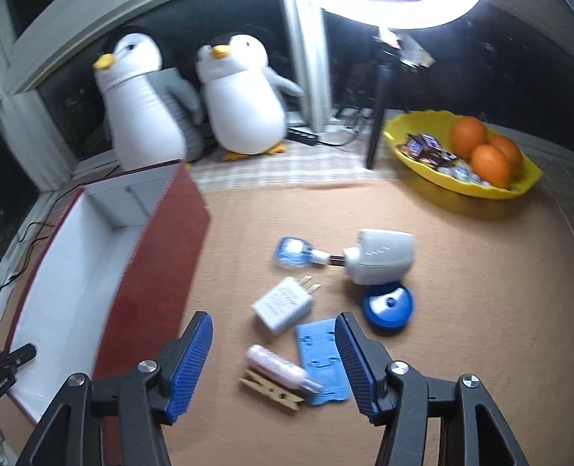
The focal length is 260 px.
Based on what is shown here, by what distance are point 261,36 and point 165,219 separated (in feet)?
1.199

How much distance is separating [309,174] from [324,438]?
0.335 m

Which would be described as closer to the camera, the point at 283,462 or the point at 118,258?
the point at 283,462

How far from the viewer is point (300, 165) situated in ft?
1.293

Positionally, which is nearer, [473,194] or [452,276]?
[452,276]

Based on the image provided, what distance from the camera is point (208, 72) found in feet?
1.047

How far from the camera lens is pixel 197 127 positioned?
40.6 cm

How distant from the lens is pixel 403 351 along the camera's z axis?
0.669 ft

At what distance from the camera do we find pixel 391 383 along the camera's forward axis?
0.061m

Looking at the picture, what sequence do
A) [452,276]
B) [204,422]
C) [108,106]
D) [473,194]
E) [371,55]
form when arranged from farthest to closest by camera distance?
[108,106]
[371,55]
[473,194]
[452,276]
[204,422]

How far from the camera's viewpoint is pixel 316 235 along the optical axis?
302mm

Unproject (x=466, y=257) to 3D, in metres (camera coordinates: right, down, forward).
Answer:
(0.217, 0.026, 0.254)

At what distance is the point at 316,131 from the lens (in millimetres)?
450

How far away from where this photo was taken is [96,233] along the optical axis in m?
0.318

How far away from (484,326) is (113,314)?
34.3 centimetres

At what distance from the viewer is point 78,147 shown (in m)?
0.526

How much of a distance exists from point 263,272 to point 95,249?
0.271m

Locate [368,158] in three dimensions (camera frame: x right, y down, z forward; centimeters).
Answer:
(12.3, -11.4, 36.4)

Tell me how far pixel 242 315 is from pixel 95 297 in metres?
0.223

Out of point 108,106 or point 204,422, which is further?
point 108,106

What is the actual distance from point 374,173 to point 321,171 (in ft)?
0.264

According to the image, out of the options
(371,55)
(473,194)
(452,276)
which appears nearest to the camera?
(452,276)

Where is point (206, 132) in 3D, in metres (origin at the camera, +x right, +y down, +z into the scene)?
(-0.147, -0.191, 0.439)
